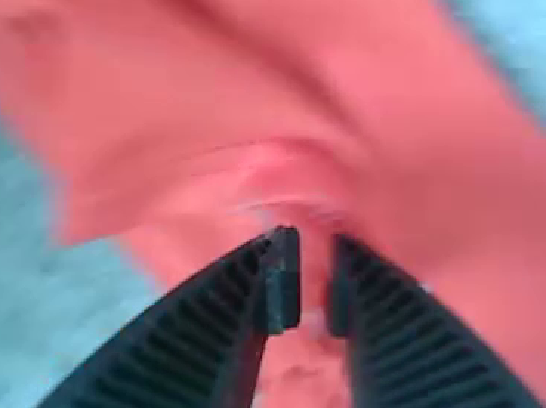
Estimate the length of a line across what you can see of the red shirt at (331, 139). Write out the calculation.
True size ≈ 10.4 cm
Opposite edges: (163, 281), (461, 31)
Size in the image = √((461 - 163)² + (281 - 31)²) = 389 px
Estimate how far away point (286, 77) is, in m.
0.16
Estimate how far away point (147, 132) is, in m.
0.16
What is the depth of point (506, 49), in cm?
16.7
